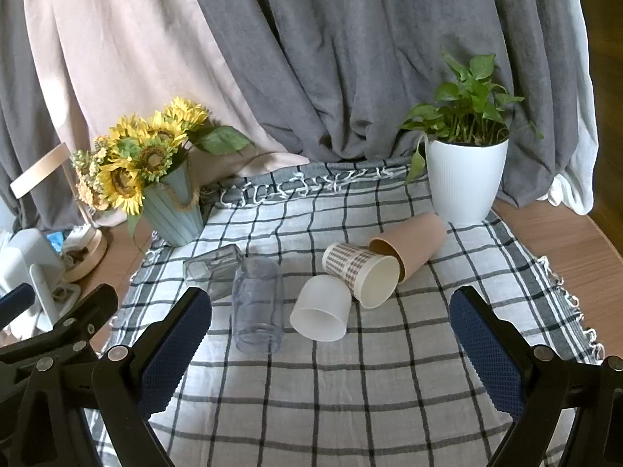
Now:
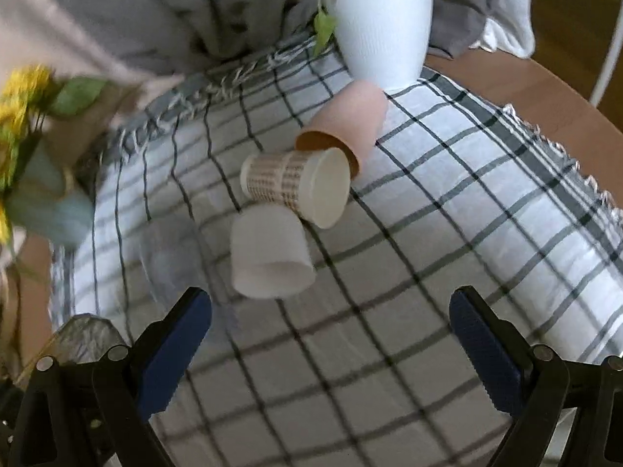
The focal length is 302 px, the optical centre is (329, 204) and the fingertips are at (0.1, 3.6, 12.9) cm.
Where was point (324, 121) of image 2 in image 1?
[391, 236]
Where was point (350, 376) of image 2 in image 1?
[335, 407]
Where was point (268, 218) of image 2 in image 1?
[330, 286]
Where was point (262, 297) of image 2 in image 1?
[306, 336]
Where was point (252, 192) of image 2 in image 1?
[327, 267]
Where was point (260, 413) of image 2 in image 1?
[263, 407]
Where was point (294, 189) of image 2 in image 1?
[354, 275]
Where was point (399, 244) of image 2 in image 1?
[411, 336]
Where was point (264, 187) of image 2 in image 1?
[336, 266]
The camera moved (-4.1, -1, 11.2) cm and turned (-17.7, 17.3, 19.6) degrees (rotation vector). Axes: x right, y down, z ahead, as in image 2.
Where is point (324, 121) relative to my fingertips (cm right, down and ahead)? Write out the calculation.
In image 1: (391, 236)
Lens distortion: too large to triangulate
Estimated depth ≈ 27.1 cm
Right of the camera ≈ -0.5 cm
Down from the camera ≈ -7.7 cm
Offset = (right, down, depth) − fingertips = (-0.5, -7.7, 27.1) − (0.1, 3.6, 12.9) = (-0.6, -11.3, 14.2) cm
Is that point where the fingertips would close? no
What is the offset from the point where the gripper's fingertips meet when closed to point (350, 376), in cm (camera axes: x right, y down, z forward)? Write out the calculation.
In image 1: (335, 407)
Lens distortion: too large to triangulate
Estimated depth ≈ 21.2 cm
Right of the camera ≈ 1.7 cm
Down from the camera ≈ 13.7 cm
Offset = (right, down, depth) − fingertips = (1.7, 13.7, 21.2) − (0.1, 3.6, 12.9) = (1.6, 10.1, 8.3) cm
Is that point where the fingertips would close? no
